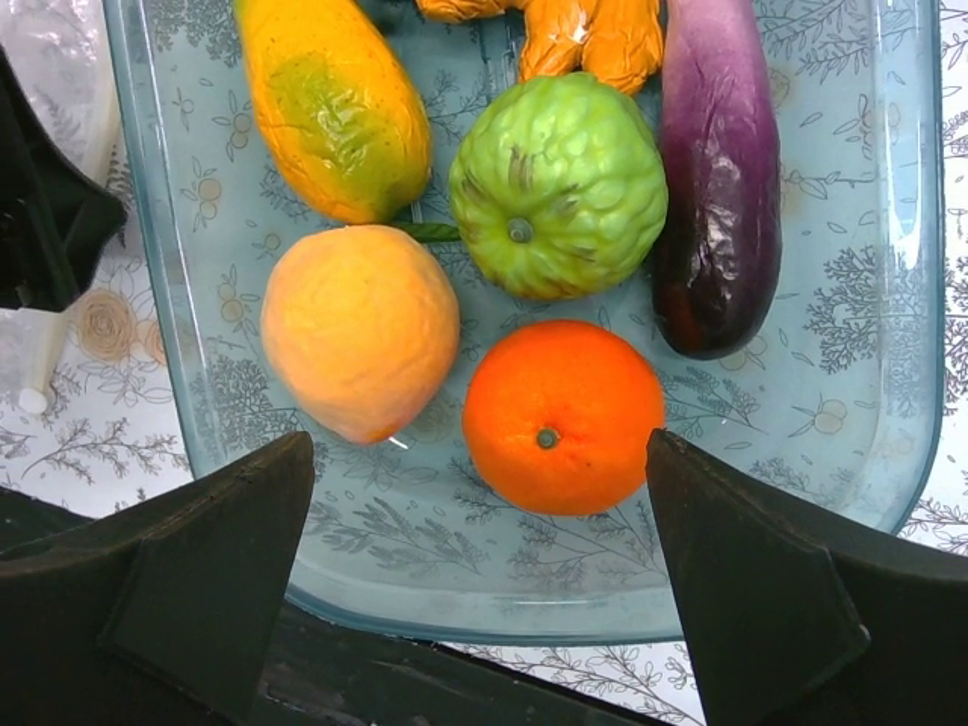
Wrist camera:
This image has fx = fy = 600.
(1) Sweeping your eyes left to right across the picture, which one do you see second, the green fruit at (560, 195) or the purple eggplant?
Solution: the purple eggplant
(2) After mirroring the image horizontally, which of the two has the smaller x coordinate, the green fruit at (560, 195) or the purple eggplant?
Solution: the purple eggplant
